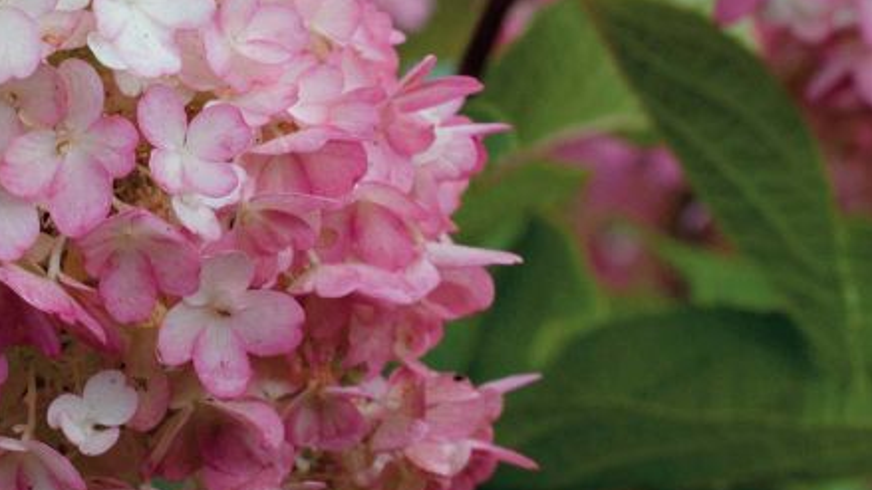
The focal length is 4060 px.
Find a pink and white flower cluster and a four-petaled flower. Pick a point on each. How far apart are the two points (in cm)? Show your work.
Pink and white flower cluster: at (2, 225), depth ~ 64.6 cm
Four-petaled flower: at (229, 326), depth ~ 66.2 cm
Offset in the image plane ~ 4.0 cm
Depth offset = 66.2 - 64.6 = 1.6 cm
Total distance = sqrt(offset in the image plane**2 + depth offset**2) = sqrt(4.0**2 + 1.6**2) = 4.3 cm
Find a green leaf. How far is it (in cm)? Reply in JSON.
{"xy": [787, 407], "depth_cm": 82.8}
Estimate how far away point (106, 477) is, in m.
0.67
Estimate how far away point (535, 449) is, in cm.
83.2
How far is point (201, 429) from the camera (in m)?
0.67
